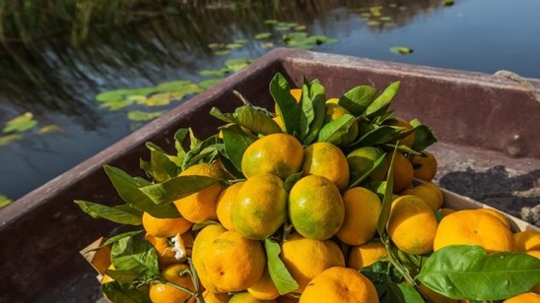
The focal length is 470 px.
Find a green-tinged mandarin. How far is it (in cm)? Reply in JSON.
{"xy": [259, 207], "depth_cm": 41.0}
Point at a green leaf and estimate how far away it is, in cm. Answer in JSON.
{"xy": [481, 272], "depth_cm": 38.5}
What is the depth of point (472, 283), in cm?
38.4
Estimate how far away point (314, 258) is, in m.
0.43
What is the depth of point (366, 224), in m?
0.45
